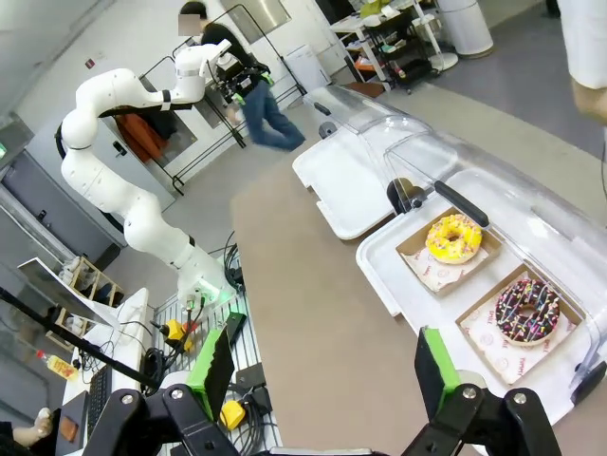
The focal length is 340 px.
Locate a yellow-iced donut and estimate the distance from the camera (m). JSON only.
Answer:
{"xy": [453, 237], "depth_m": 0.538}

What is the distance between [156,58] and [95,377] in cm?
379.2

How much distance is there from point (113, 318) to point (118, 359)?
15.8 cm

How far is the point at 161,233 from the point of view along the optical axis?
0.907m

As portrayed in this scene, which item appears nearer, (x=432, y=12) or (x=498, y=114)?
(x=498, y=114)

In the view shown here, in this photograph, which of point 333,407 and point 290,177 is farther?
point 290,177

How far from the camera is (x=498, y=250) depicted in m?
0.477

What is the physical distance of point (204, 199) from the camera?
3587 mm

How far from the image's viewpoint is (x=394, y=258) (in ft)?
1.971

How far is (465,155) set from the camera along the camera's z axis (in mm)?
635

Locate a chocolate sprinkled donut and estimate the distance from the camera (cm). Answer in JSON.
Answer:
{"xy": [527, 309], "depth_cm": 37.6}

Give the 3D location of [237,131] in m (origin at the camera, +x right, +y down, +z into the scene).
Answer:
(-0.840, -1.301, 4.145)

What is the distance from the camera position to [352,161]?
89.5cm

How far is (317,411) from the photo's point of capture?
49.6 centimetres

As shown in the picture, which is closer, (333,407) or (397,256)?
(333,407)

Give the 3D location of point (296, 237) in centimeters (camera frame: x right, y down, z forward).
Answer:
(-1.9, 0.7, 82.3)

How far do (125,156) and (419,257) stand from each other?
13.219 feet

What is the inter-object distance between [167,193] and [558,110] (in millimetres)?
4192

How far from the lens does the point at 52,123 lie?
340.0 centimetres
